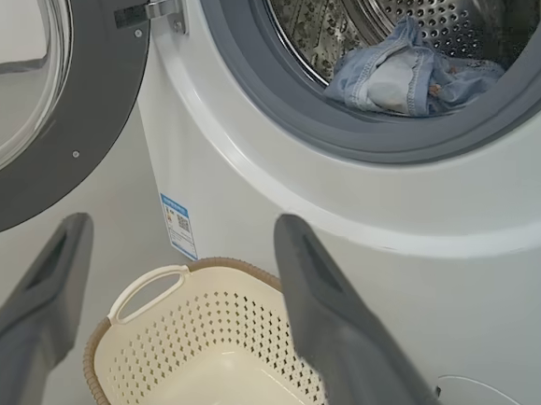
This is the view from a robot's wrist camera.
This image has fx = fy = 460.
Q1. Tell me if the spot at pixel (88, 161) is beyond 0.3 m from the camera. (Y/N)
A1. Y.

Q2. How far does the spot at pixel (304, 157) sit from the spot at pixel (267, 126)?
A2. 0.048 m.

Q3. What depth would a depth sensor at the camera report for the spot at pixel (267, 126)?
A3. 0.468 m.

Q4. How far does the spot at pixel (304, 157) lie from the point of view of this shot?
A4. 0.457 m.

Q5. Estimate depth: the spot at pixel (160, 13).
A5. 0.439 m.

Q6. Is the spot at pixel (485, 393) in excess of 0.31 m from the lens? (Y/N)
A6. Y.

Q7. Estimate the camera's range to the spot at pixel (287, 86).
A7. 0.455 m.

